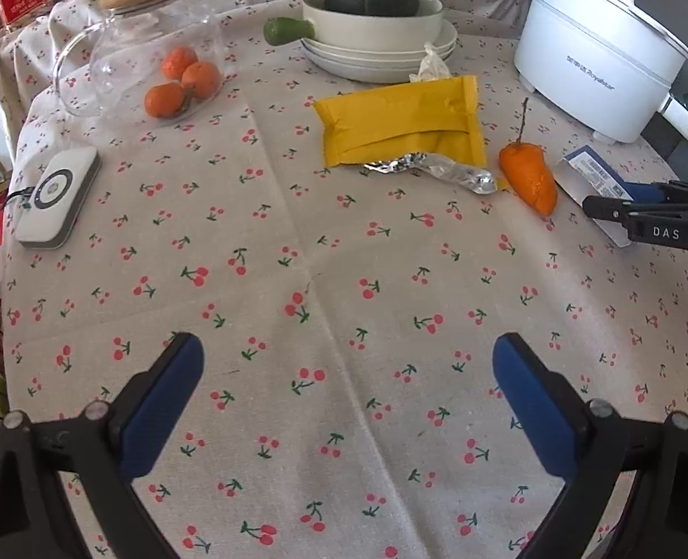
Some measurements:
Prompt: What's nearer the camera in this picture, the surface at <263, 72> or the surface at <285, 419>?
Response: the surface at <285, 419>

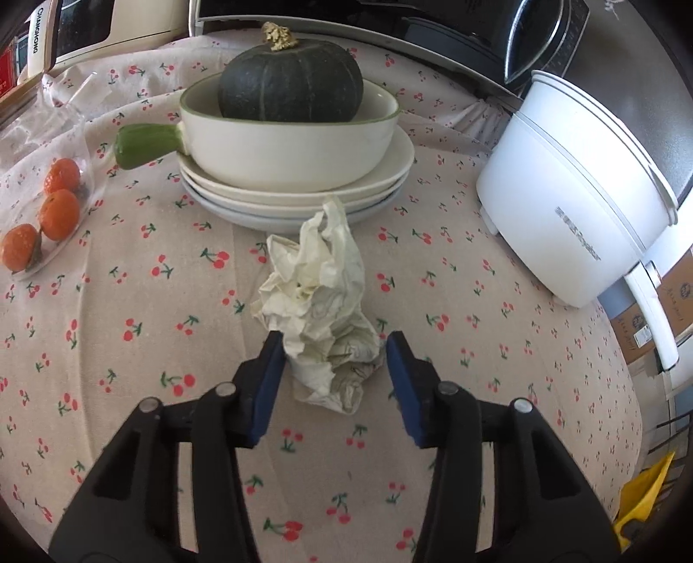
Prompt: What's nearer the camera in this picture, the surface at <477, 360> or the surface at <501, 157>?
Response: the surface at <477, 360>

